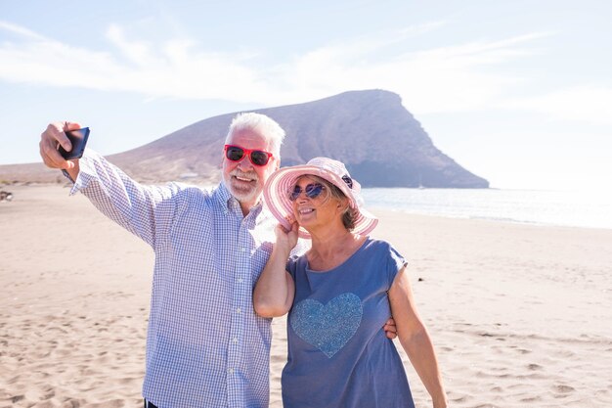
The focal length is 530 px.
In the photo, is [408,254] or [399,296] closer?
[399,296]

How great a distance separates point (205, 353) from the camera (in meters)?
2.33

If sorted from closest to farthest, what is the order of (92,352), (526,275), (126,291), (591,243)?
1. (92,352)
2. (126,291)
3. (526,275)
4. (591,243)

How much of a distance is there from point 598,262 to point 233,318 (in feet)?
52.6

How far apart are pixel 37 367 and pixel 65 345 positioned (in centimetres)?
79

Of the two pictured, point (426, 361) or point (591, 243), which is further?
point (591, 243)

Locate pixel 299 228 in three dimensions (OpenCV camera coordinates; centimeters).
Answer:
(-3, 13, 282)

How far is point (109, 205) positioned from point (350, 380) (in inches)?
51.2

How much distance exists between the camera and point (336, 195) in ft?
8.70

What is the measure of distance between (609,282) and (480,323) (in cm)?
624

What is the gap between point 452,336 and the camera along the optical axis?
276 inches

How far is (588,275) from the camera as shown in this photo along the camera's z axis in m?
13.1

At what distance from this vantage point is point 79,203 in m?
32.5

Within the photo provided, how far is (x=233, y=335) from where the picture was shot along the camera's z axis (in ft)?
7.59

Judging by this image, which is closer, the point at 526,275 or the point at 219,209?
the point at 219,209

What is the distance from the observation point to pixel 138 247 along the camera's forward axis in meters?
15.8

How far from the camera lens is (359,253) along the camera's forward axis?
8.25ft

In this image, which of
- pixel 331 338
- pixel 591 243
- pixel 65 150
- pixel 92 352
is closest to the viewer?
pixel 65 150

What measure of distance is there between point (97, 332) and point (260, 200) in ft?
17.5

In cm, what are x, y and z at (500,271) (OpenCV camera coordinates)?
(483, 168, 1315)

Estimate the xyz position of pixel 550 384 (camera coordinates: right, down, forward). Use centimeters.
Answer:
(241, 177, 520)

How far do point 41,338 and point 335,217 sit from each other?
5.61 meters

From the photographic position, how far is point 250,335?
238 centimetres
